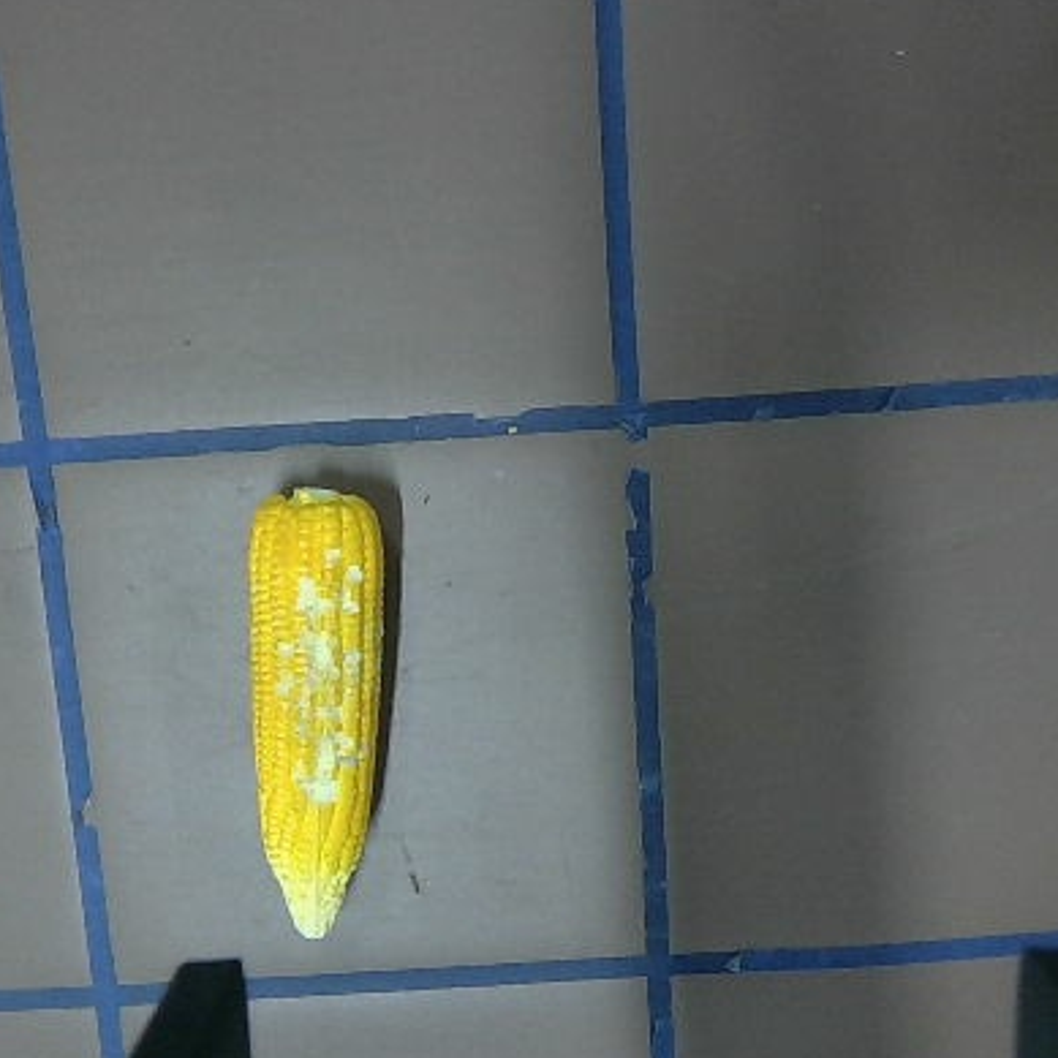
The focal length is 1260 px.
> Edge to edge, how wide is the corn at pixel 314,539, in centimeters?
Approximately 5 cm.
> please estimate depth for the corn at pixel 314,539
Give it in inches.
Approximately 18 in.
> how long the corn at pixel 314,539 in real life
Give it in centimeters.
Approximately 18 cm.
